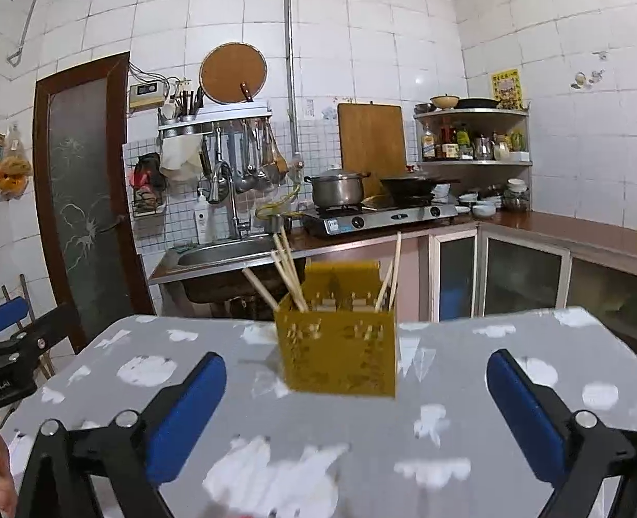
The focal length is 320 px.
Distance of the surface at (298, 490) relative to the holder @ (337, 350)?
0.18 m.

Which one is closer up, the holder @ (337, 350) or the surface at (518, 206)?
The holder @ (337, 350).

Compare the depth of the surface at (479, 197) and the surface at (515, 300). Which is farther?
The surface at (479, 197).

